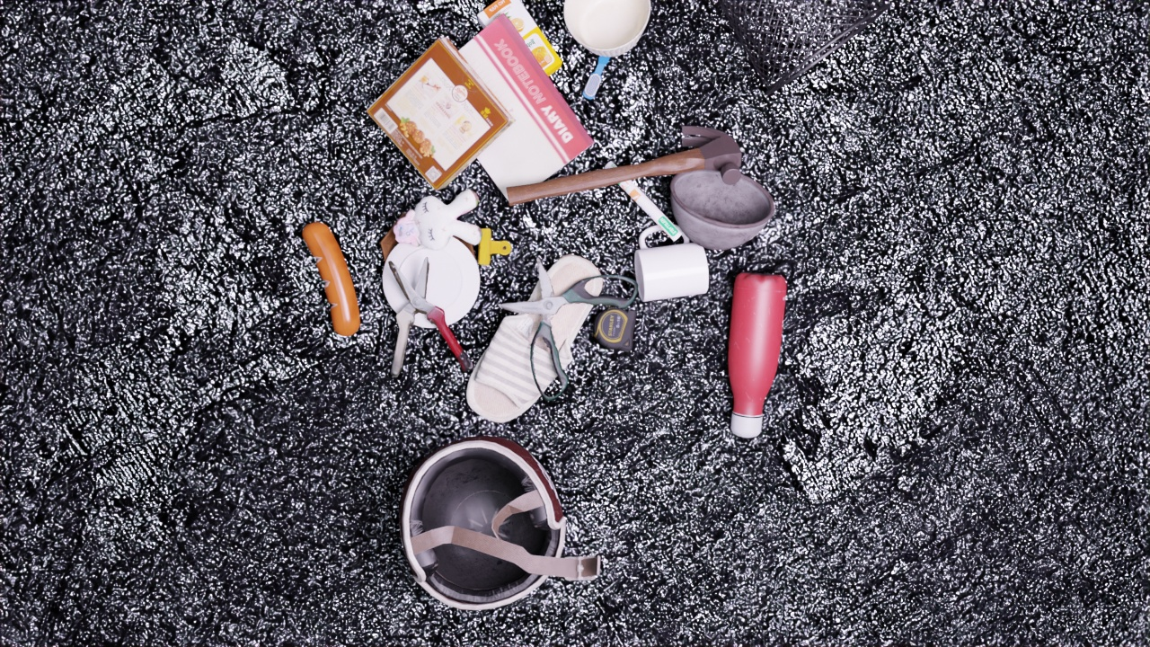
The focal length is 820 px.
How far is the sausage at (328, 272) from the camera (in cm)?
115.4
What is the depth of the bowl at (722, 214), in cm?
114.8
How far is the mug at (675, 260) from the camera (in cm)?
117.5
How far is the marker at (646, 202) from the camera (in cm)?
116.3
